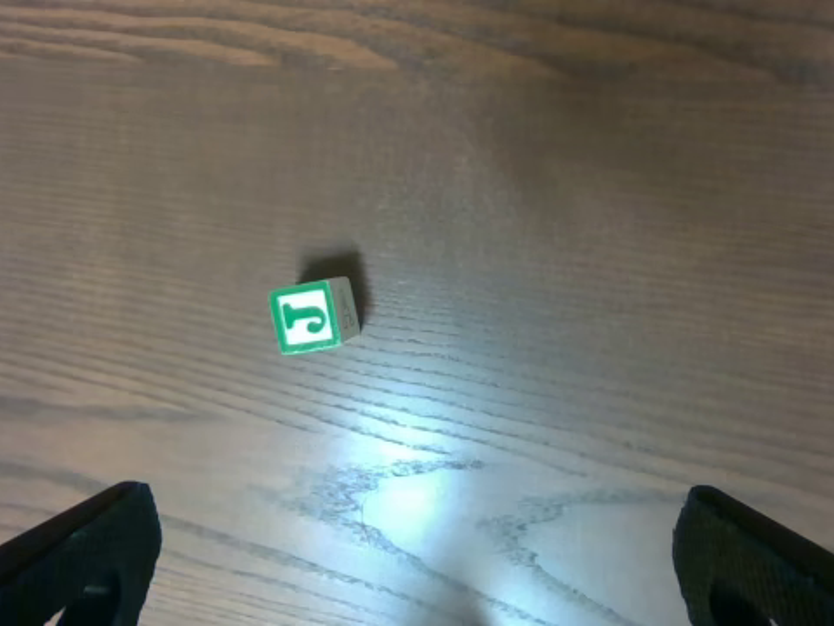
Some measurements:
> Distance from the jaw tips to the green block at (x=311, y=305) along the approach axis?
Still 15.1 centimeters.
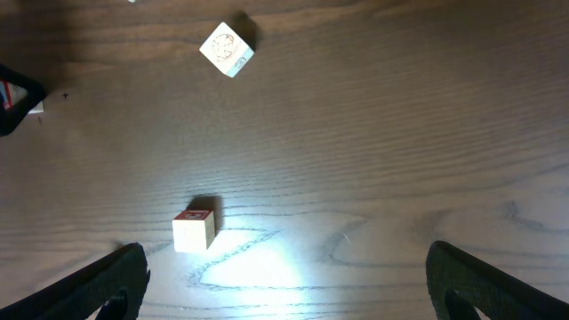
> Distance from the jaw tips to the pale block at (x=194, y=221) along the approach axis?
Still 13.7 centimeters.
